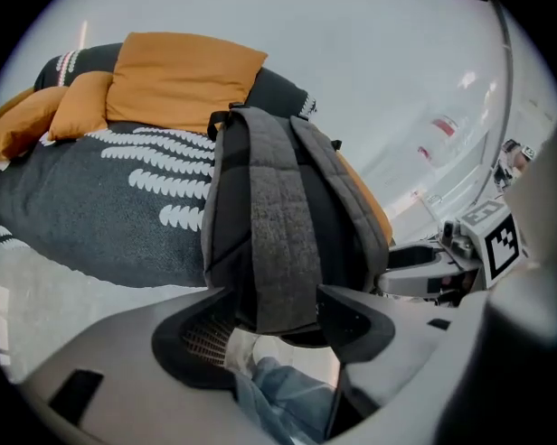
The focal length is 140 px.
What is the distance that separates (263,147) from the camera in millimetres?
156

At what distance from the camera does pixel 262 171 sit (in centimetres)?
14.2

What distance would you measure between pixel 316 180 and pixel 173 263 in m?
0.248

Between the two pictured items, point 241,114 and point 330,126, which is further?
point 330,126

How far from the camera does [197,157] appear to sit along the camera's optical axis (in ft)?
0.945

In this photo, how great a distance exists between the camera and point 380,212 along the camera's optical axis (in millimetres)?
263

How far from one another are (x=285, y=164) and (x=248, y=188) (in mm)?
57

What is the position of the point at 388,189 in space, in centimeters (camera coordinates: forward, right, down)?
(73.2, 71.1, -21.5)

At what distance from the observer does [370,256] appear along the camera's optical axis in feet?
0.471

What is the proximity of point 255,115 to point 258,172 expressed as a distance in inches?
4.70

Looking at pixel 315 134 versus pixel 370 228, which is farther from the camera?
pixel 315 134

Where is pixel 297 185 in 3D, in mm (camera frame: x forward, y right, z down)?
(150, 22, -42)

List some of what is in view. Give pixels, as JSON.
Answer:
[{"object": "dark blanket", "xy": [99, 199]}, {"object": "backpack", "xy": [302, 184]}]

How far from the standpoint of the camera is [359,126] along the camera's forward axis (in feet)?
2.102

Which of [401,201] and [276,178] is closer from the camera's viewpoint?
[276,178]

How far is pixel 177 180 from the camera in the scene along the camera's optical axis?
23.4cm

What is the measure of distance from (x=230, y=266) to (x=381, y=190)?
1.025 metres

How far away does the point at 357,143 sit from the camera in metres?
0.740
